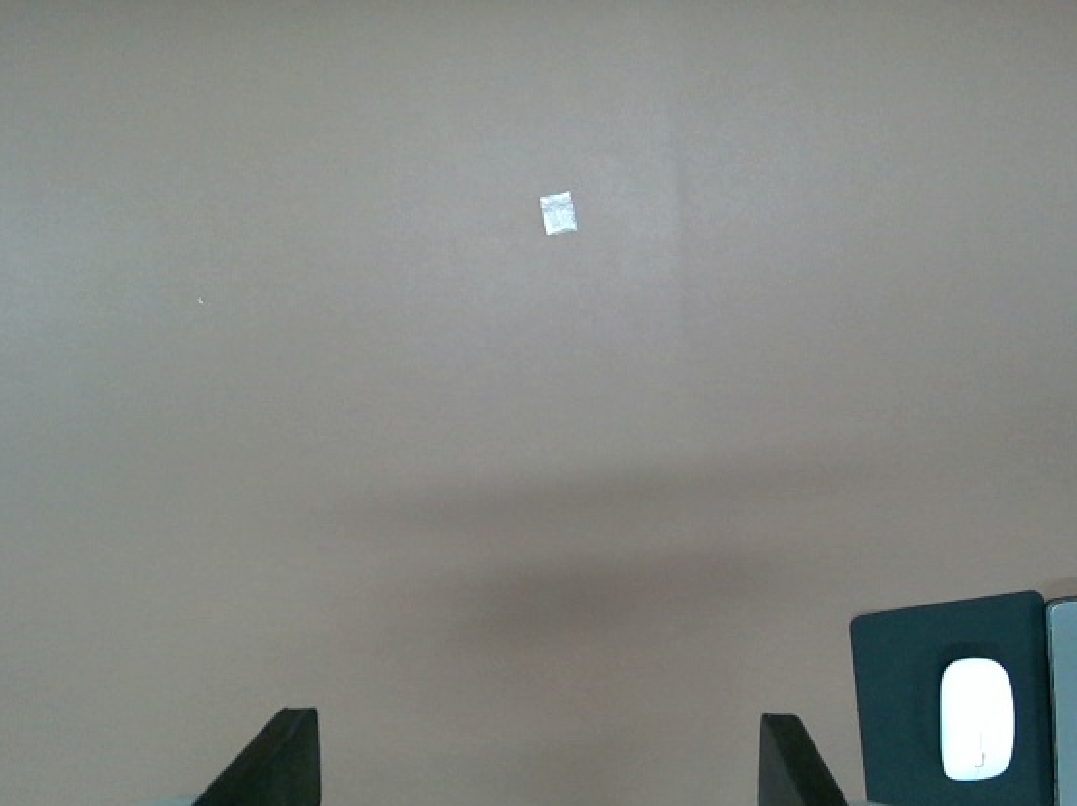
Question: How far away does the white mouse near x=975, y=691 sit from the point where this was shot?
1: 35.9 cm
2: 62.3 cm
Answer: 2

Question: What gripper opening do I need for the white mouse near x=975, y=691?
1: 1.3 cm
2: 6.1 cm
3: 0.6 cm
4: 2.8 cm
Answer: 2

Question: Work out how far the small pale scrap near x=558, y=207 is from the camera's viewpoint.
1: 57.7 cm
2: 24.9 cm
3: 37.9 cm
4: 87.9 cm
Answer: 1

